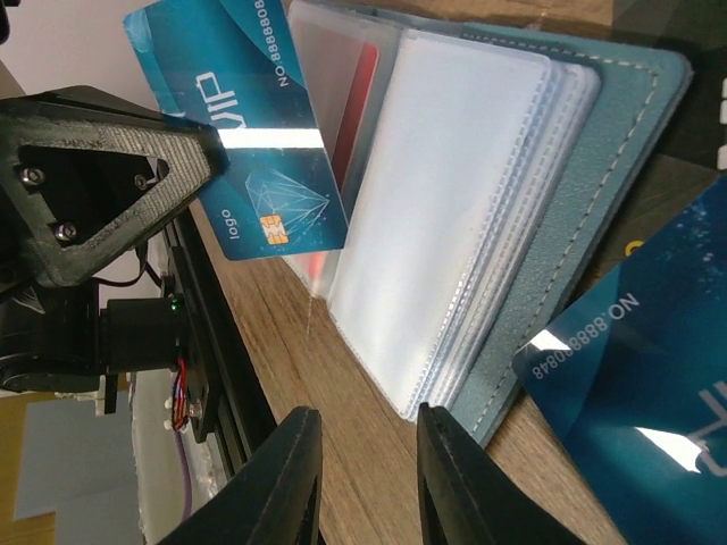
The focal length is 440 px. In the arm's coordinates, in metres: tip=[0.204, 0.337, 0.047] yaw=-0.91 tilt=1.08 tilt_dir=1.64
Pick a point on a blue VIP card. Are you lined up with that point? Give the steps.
Blue VIP card: pixel (218, 59)
Spot straight below the gripper: (469, 414)
Offset right in the image ≈ -0.043 m
Offset up in the image ≈ 0.098 m
Image right, in the arm's axes = (cos(yaw), sin(yaw)) = (cos(-0.91), sin(-0.91)) = (0.614, -0.790)
Image up, in the arm's axes = (-sin(yaw), cos(yaw)) = (0.790, 0.614)
Move = offset right · image right + offset up · image up = -0.043 · (0.614, -0.790) + 0.098 · (0.790, 0.614) = (0.051, 0.094) m
New position = tip + move = (0.204, 0.337) + (0.051, 0.094) = (0.255, 0.431) m
Distance to move = √(0.051² + 0.094²) = 0.107 m
Lined up (within 0.02 m)? 0.107 ≥ 0.02, so no
